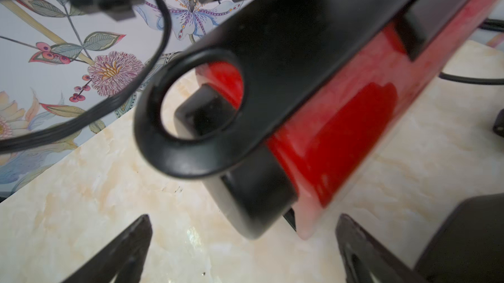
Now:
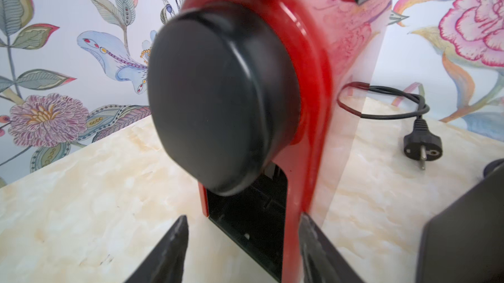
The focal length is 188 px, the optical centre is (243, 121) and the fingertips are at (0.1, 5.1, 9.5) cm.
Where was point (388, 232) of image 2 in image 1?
[415, 202]
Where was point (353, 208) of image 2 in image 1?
[384, 175]
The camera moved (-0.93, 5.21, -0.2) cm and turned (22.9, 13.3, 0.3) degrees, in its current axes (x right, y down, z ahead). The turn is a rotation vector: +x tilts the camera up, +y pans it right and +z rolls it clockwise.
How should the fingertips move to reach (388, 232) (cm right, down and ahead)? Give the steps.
Same point in image 1: (415, 202)
Lens distortion: small
Corrected for the turn = (415, 202) rotated by (-22.9, -13.3, -0.3) degrees = (382, 286)
Shift in y = 286 - 232 = 54 px
Pixels from centre = 286 - 121 = 165 px
Depth = (focal length × move down - pixels from centre × move ahead) / shift = (188 × 5.21 - 165 × (-0.2)) / 54 = (979.48 - (-33)) / 54 = 1012.48 / 54 = 18.7 cm
Right of the camera ≈ 14.5 cm
Down from the camera ≈ 10.3 cm
Offset = (right, down, depth) - fingertips = (14.5, 10.3, 18.7) - (0.1, 5.1, 9.5) = (14.4, 5.2, 9.2) cm
Between the fingers? no
